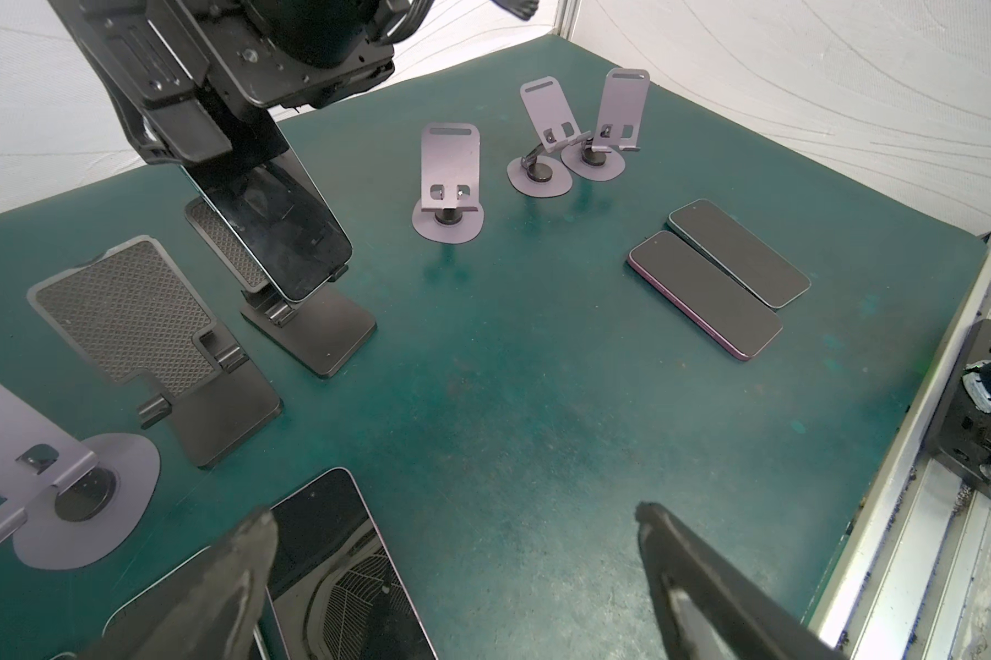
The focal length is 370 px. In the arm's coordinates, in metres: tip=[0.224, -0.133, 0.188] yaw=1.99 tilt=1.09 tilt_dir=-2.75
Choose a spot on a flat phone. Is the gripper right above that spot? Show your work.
Flat phone: pixel (346, 571)
Going straight down, the gripper lands at: (440, 576)
Error right in the picture: about -0.061 m
Error up in the picture: about 0.002 m
Picture right, in the arm's axes = (cos(yaw), sin(yaw)) = (cos(1.99), sin(1.99)) = (-0.407, 0.913)
Picture up, in the arm's axes = (-sin(yaw), cos(yaw)) = (-0.913, -0.407)
Move = error right * picture right + error up * picture up = -0.061 * (-0.407, 0.913) + 0.002 * (-0.913, -0.407) = (0.023, -0.057) m
Target = tip + move = (0.224, -0.133) + (0.023, -0.057) = (0.247, -0.190) m
Length of the move = sqrt(0.023^2 + (-0.057)^2) = 0.061 m
Lined up (within 0.02 m)? 0.061 >= 0.02, so no
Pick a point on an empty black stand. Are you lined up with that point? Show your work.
Empty black stand: pixel (152, 331)
Going straight down, the gripper lands at: (440, 576)
Error right in the picture: about -0.186 m
Error up in the picture: about 0.119 m
Picture right, in the arm's axes = (cos(yaw), sin(yaw)) = (cos(1.99), sin(1.99)) = (-0.407, 0.913)
Picture up, in the arm's axes = (-sin(yaw), cos(yaw)) = (-0.913, -0.407)
Move = error right * picture right + error up * picture up = -0.186 * (-0.407, 0.913) + 0.119 * (-0.913, -0.407) = (-0.033, -0.218) m
Target = tip + move = (0.224, -0.133) + (-0.033, -0.218) = (0.191, -0.351) m
Length of the move = sqrt((-0.033)^2 + (-0.218)^2) = 0.220 m
Lined up (within 0.02 m)? 0.220 >= 0.02, so no
